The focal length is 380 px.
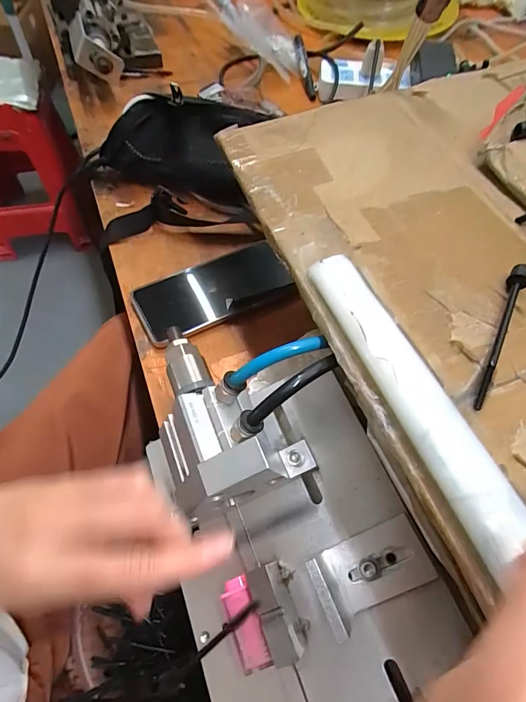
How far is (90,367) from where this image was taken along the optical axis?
0.442 m

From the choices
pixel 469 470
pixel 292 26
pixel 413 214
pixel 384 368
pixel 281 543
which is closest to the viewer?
pixel 469 470

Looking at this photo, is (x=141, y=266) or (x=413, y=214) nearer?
(x=413, y=214)

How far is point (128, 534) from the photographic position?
0.523 ft

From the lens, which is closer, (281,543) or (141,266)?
(281,543)

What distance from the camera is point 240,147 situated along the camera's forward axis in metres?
0.318

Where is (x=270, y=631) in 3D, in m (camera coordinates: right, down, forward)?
(0.004, 0.156, 0.195)

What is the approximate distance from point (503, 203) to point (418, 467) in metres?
0.210

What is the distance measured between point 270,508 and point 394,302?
15.4 centimetres

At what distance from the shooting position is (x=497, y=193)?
0.280m

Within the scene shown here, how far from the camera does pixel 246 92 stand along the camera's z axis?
597mm

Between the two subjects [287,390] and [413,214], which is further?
[413,214]

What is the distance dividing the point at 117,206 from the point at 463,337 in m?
0.425

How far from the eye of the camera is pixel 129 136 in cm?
46.2

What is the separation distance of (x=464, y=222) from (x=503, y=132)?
0.285 ft

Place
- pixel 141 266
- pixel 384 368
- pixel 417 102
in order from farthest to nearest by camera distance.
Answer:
pixel 141 266
pixel 417 102
pixel 384 368

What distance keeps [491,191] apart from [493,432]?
19.0cm

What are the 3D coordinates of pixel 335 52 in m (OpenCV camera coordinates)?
(0.112, -0.463, 0.646)

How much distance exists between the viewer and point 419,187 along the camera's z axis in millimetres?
282

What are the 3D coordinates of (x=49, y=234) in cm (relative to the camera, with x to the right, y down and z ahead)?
(-79.5, -41.7, 144.4)

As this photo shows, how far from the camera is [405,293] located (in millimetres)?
229

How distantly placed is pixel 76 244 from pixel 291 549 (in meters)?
1.560

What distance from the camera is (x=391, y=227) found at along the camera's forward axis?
26.1cm
